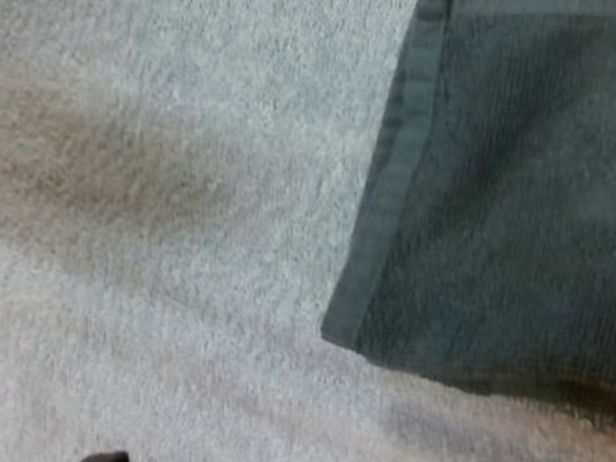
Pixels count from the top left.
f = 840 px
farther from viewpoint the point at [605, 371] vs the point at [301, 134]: The point at [301, 134]
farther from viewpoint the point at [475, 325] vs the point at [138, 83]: The point at [138, 83]
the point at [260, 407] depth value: 35.5 cm
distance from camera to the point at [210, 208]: 37.3 cm
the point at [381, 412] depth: 33.2 cm
